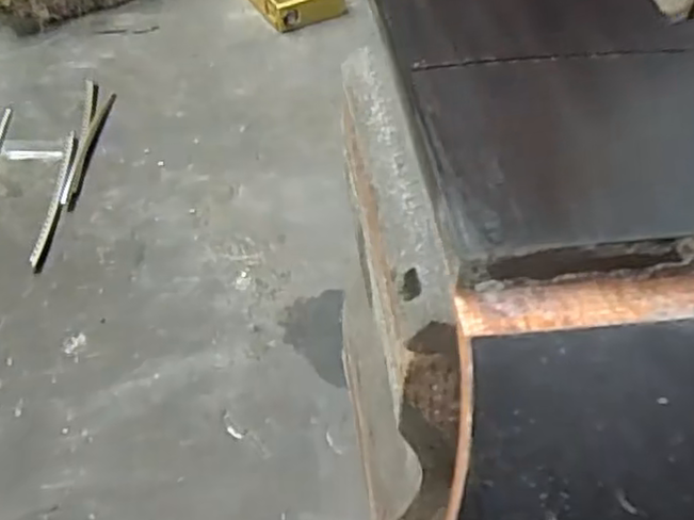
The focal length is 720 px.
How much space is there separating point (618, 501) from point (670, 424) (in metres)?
0.010

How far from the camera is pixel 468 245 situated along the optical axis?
8.0 centimetres

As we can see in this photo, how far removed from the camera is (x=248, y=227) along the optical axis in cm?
24.6

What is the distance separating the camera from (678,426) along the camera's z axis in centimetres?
7.5

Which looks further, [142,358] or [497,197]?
[142,358]

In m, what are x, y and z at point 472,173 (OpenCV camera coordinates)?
(0.015, -0.011, 0.087)

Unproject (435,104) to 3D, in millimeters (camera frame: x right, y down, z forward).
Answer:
(12, -21, 96)

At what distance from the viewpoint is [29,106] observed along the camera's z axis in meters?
0.293

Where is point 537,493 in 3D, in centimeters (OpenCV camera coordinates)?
(1.9, 2.3, 7.1)

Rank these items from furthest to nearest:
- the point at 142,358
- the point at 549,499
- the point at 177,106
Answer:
the point at 177,106 → the point at 142,358 → the point at 549,499

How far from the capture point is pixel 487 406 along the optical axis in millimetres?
75

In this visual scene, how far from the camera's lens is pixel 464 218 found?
82 millimetres

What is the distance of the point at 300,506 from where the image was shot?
7.05 inches

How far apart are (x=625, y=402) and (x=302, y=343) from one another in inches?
5.65

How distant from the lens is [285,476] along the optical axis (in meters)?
0.185

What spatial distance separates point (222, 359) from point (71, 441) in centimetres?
4.6

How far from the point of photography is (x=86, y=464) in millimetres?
187

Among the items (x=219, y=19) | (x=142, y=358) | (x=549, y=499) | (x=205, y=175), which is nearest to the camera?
(x=549, y=499)

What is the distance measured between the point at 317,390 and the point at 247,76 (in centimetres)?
16.0

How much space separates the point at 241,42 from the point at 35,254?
0.142m

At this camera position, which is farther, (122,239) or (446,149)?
(122,239)

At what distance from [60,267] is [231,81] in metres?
0.114
